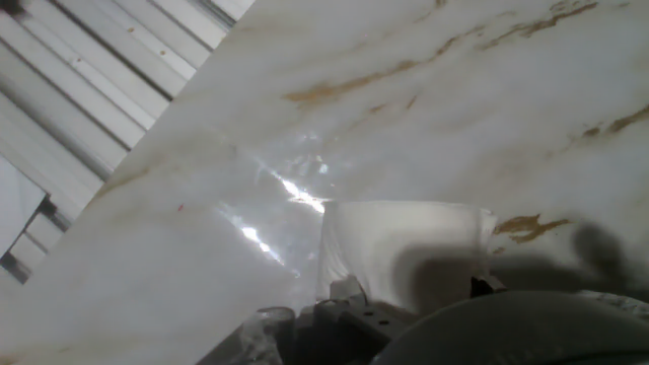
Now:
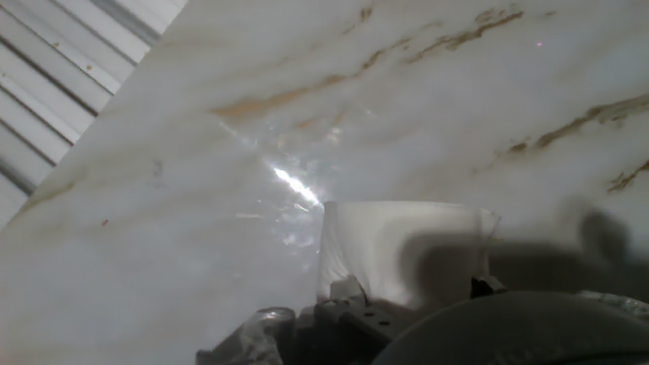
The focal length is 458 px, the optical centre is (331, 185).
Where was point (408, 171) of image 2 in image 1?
[482, 157]
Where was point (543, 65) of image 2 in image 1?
[617, 53]
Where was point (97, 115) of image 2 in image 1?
[172, 100]
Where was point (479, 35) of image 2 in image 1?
[553, 24]
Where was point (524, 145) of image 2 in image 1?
[597, 130]
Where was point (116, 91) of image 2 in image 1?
[191, 77]
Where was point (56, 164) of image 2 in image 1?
[131, 149]
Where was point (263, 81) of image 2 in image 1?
[335, 68]
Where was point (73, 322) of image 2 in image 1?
[147, 303]
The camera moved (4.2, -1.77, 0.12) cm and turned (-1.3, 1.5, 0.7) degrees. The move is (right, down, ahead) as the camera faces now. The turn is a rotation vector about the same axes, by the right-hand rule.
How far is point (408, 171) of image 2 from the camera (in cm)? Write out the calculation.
Same point in image 1: (482, 157)
Lens distortion: small
Corrected for the turn = (482, 157) rotated by (1.3, -1.5, -0.7) degrees = (469, 145)
Disparity in x = 469 - 408 = 61 px
Pixels from centre = 469 - 331 = 138 px
Depth = (focal length * move right - pixels from centre * move ahead) / disparity = (458 * 4.2 - 138 * 0.12) / 61 = (1923.6 - 16.56) / 61 = 1907.04 / 61 = 31.3 cm
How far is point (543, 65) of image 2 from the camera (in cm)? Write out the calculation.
Same point in image 1: (617, 53)
Lens distortion: small
Corrected for the turn = (617, 53) rotated by (1.3, -1.5, -0.7) degrees = (601, 40)
Disparity in x = 601 - 543 = 58 px
Pixels from centre = 601 - 331 = 270 px
Depth = (focal length * move right - pixels from centre * move ahead) / disparity = (458 * 4.2 - 270 * 0.12) / 58 = (1923.6 - 32.4) / 58 = 1891.2 / 58 = 32.6 cm
